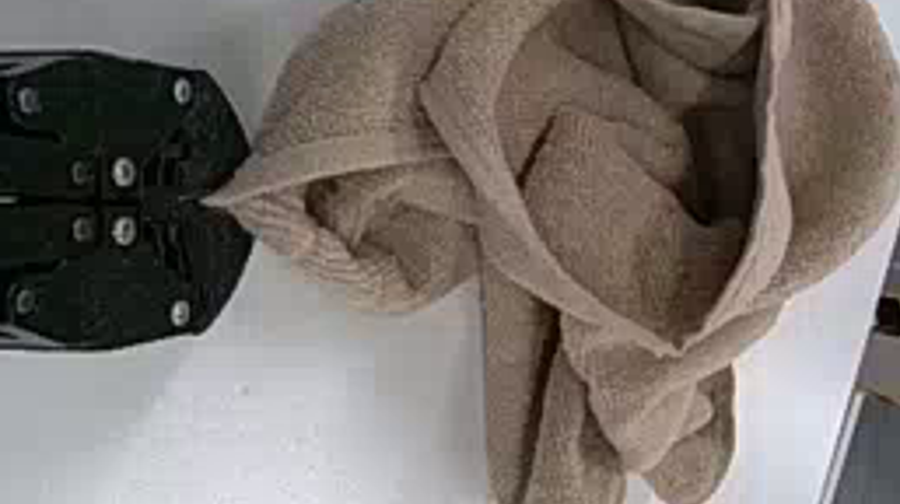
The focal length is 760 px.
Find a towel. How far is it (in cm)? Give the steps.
Location: (586, 120)
Edge pixels: (346, 8), (824, 271)
Apparent size = √((824 − 346)² + (271 − 8)²) = 546 px
True size ≈ 17.7 cm
Depth = focal length × true size ÷ apparent size = 760 × 17.7 ÷ 546 = 24.6 cm
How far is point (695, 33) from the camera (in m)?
0.26
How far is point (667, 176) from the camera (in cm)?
27.0
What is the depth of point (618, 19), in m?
0.28
